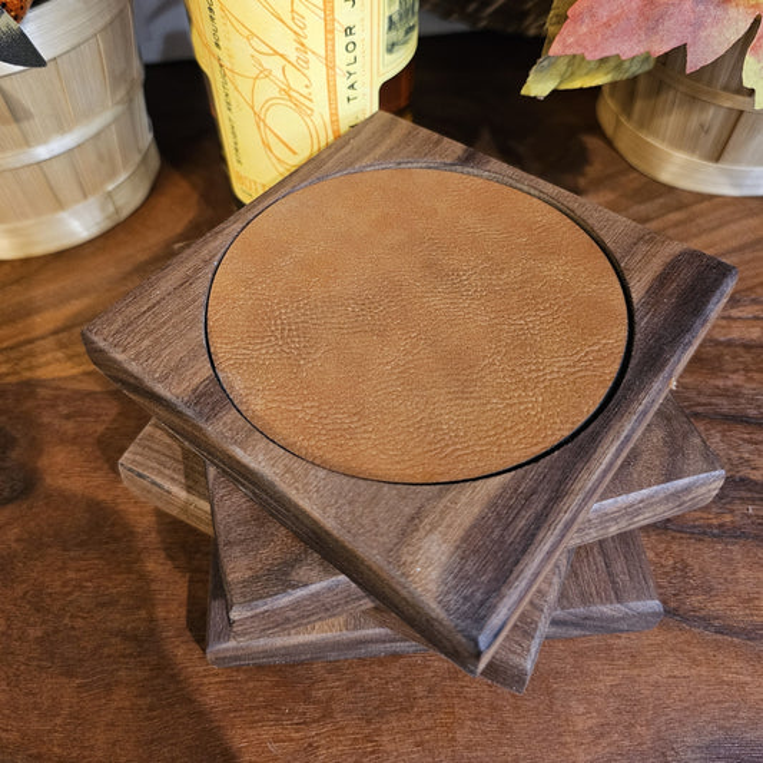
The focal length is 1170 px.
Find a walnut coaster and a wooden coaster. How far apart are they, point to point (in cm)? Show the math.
Walnut coaster: at (421, 503), depth ≈ 23.3 cm
Wooden coaster: at (421, 526), depth ≈ 23.0 cm
Offset in the image plane ≈ 0.4 cm
Depth offset = 23.3 - 23.0 = 0.3 cm
Total distance = sqrt(offset in the image plane^2 + depth offset^2) = sqrt(0.4^2 + 0.3^2) = 0.5 cm
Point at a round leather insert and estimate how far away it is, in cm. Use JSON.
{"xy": [417, 325], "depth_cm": 26.5}
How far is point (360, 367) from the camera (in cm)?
25.7
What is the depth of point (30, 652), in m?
0.275
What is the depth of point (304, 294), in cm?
27.1
